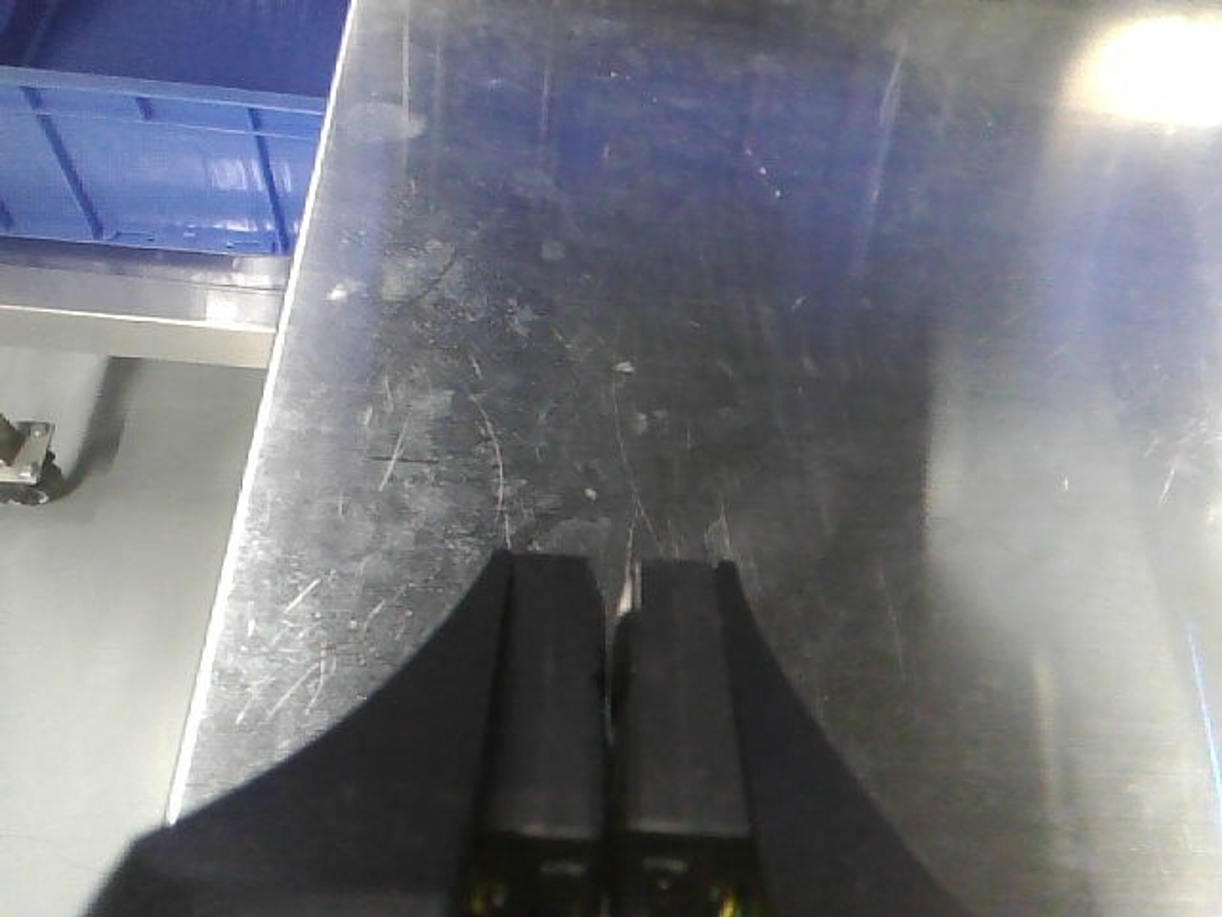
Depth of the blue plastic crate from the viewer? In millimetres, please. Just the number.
636

